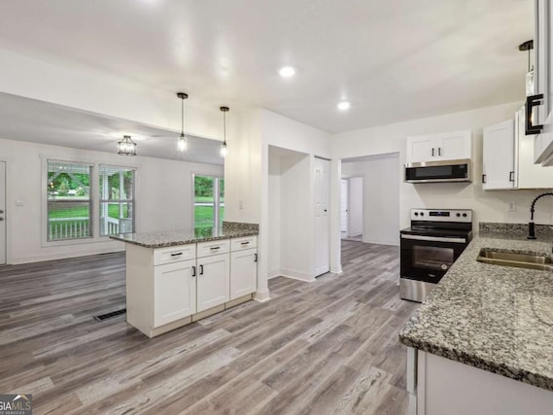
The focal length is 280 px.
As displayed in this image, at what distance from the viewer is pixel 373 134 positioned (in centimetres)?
446

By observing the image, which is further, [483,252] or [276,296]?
[276,296]

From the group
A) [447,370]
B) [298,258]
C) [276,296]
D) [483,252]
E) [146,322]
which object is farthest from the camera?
[298,258]

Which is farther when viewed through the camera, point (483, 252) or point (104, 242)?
point (104, 242)

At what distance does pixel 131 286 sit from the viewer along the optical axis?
9.48 feet

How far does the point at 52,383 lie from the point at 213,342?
1148 mm

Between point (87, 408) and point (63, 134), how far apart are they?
4.84m

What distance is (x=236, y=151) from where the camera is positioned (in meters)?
3.90

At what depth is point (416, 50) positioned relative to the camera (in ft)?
7.30

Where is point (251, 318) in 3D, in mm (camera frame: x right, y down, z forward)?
(-276, 1221, 3056)

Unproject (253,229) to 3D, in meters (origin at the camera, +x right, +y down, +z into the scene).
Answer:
(-0.31, 0.30, 3.68)

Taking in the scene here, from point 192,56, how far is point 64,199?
5.67 metres

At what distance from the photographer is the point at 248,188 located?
3.77m

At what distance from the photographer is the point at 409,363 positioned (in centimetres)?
82

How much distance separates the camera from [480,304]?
1025mm

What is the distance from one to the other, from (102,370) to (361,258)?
16.9 ft

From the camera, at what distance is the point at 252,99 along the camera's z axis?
3.35m

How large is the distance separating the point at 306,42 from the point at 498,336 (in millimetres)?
2195

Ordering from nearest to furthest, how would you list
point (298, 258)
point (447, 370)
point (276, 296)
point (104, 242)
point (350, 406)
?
point (447, 370), point (350, 406), point (276, 296), point (298, 258), point (104, 242)

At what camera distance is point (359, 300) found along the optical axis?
3545 mm

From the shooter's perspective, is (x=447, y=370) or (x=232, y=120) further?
(x=232, y=120)

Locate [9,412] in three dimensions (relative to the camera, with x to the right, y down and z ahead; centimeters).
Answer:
(-170, 131, 179)

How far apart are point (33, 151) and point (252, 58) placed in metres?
5.80
